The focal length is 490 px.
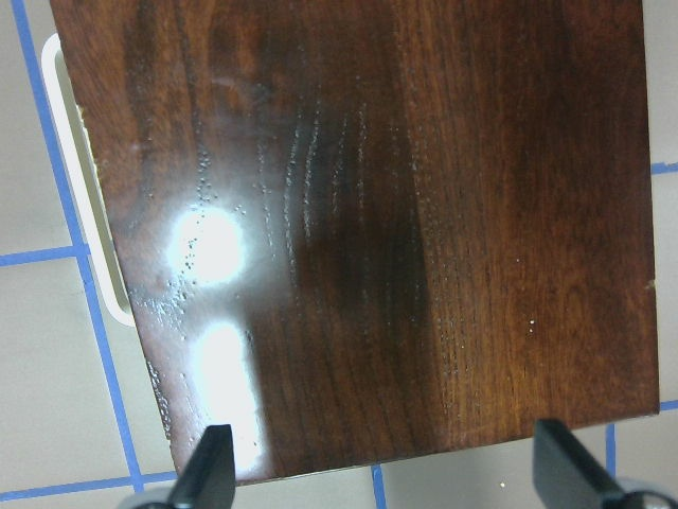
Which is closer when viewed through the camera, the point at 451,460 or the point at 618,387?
the point at 618,387

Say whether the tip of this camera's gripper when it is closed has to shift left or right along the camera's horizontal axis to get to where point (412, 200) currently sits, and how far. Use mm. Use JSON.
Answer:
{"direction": "right", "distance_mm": 21}

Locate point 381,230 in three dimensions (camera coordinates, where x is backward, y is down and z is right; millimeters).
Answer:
(-236, -12, 19)

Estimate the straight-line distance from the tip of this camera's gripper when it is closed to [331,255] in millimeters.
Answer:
99

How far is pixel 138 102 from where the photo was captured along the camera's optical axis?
0.728 ft

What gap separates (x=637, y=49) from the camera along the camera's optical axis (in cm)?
22.0

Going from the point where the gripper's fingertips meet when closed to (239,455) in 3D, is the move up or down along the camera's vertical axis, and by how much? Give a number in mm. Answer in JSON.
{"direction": "down", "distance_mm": 47}

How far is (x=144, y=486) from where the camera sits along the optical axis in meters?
0.498

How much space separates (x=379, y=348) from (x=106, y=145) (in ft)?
0.531

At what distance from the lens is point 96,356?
0.469m

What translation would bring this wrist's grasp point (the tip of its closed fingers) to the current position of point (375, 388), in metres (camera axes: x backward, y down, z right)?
(-0.093, 0.011, 0.005)

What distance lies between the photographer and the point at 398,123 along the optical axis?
22.6 centimetres

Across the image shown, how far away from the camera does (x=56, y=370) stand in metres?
0.471

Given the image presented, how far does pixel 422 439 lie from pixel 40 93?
416 mm

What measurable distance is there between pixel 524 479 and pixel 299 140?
1.472 ft

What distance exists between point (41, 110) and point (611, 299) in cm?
45.7

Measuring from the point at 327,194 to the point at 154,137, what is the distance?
8.4cm

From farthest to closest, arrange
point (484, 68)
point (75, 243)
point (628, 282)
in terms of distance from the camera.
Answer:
point (75, 243) → point (628, 282) → point (484, 68)

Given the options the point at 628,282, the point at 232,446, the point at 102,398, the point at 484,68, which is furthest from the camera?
the point at 102,398

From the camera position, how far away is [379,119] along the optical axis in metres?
0.226

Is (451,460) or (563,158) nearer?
(563,158)

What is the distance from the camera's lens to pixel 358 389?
25.3 centimetres

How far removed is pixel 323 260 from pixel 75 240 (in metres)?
0.313

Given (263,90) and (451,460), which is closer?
(263,90)

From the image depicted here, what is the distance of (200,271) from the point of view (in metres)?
0.239

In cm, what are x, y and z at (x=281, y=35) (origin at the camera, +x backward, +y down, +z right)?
(-21.8, -9.8, -2.7)

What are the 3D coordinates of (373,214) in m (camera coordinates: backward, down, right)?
(-0.235, -0.020, 0.015)
